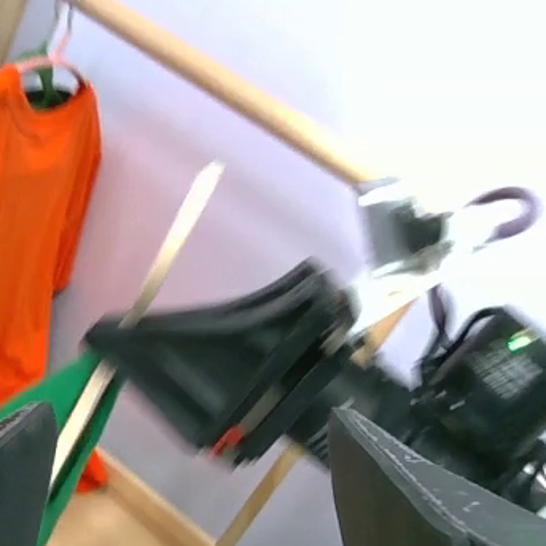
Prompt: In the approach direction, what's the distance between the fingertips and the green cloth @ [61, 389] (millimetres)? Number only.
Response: 96

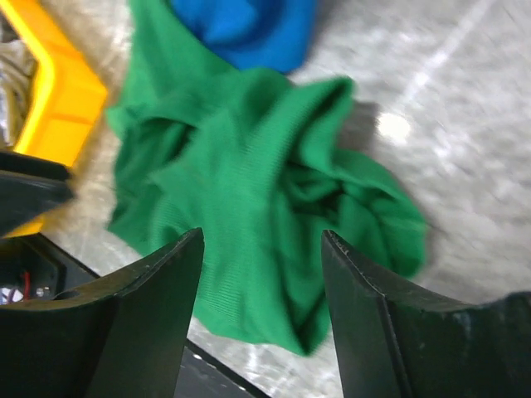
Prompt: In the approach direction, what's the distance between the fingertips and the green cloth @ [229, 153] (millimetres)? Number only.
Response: 57

